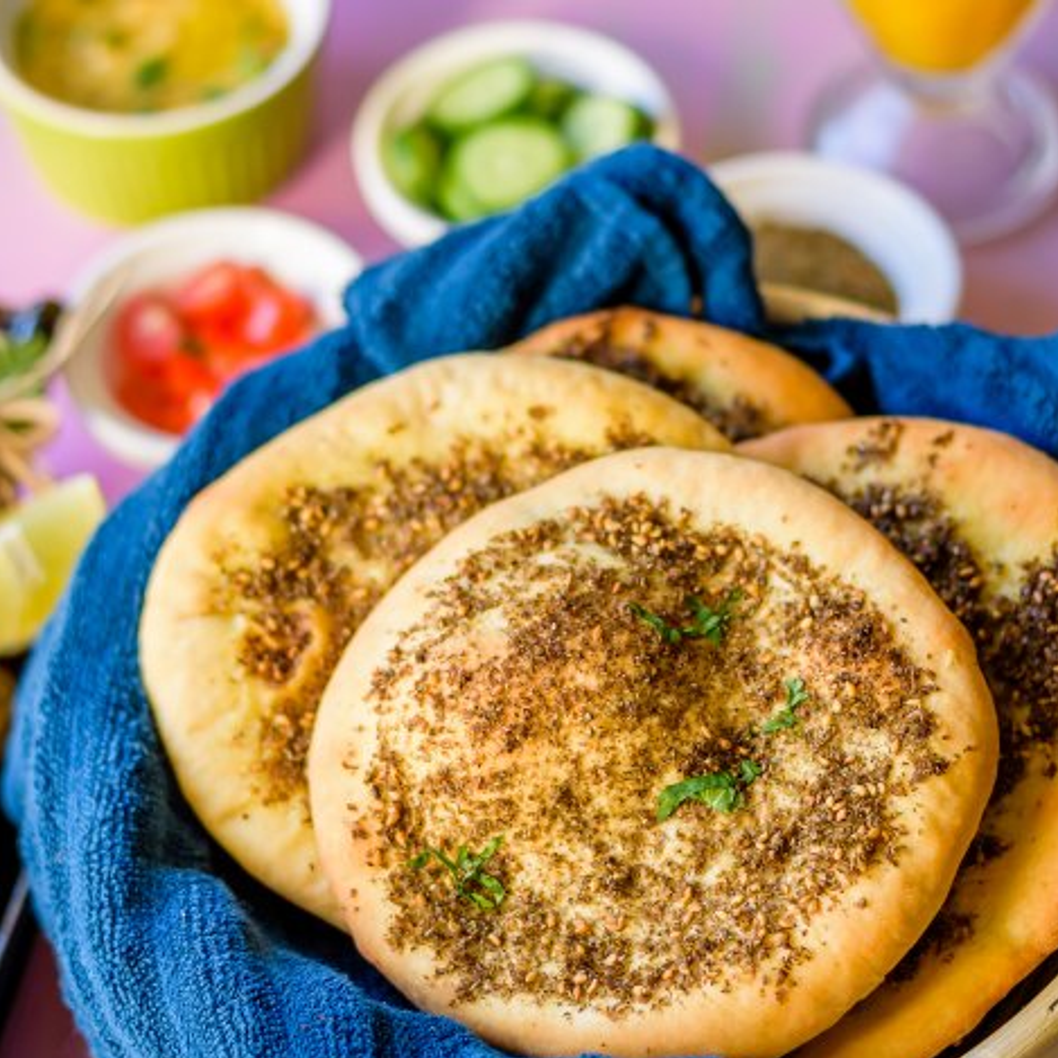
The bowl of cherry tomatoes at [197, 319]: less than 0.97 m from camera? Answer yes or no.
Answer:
Yes
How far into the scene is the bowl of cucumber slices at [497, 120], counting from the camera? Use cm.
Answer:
77.5 cm
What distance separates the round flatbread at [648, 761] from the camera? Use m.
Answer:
0.540 m
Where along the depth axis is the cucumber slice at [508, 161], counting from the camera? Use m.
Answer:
0.762 m
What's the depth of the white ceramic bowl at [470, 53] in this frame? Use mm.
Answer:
789 mm
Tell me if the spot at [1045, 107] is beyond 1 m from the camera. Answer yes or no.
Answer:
No
